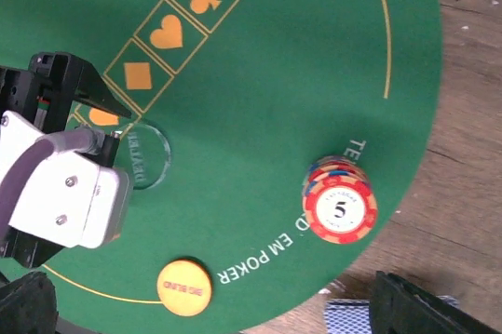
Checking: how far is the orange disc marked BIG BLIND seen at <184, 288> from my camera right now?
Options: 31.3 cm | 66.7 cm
31.3 cm
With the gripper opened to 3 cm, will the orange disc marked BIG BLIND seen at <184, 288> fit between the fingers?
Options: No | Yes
No
